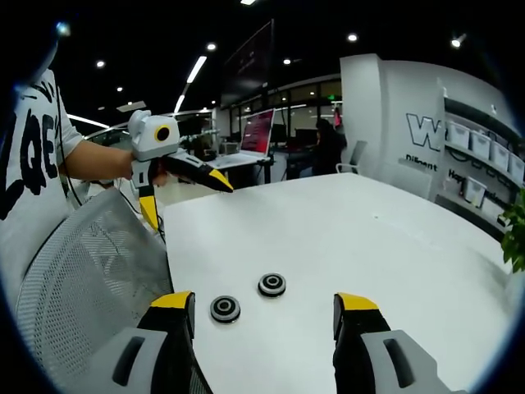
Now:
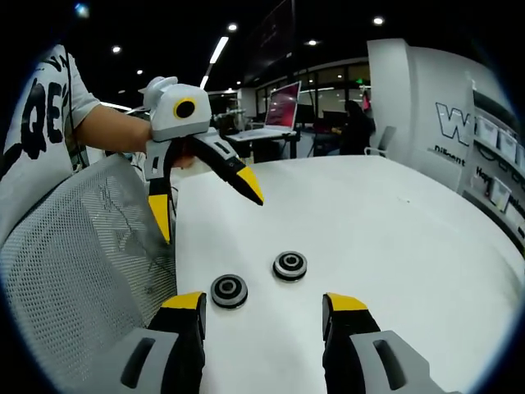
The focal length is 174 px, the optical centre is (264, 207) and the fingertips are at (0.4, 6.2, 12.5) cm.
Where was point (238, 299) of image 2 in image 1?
[233, 315]
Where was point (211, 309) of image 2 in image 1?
[210, 325]
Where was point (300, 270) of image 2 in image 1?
[281, 288]
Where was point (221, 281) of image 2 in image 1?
[219, 301]
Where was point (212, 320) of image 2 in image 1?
[210, 332]
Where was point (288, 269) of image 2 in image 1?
[270, 288]
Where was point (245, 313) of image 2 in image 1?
[239, 325]
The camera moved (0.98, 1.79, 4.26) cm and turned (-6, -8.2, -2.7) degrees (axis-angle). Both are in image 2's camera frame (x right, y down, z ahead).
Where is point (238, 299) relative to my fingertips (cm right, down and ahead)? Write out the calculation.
Match in image 1: (233, 315)
Lens distortion: too large to triangulate
Depth ~ 16.6 cm
Right of the camera ~ -2.8 cm
Down from the camera ~ 9.8 cm
From the fingertips = (right, down, depth) - fingertips = (-2.8, 9.8, 16.6) - (0.4, 6.2, 12.5) = (-3.2, 3.6, 4.1) cm
Between the fingers? no
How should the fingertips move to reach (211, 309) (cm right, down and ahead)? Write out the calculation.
Match in image 1: (210, 325)
Lens distortion: too large to triangulate
Depth ~ 16.8 cm
Right of the camera ~ -6.1 cm
Down from the camera ~ 11.7 cm
From the fingertips = (right, down, depth) - fingertips = (-6.1, 11.7, 16.8) - (0.4, 6.2, 12.5) = (-6.5, 5.5, 4.3) cm
Between the fingers? no
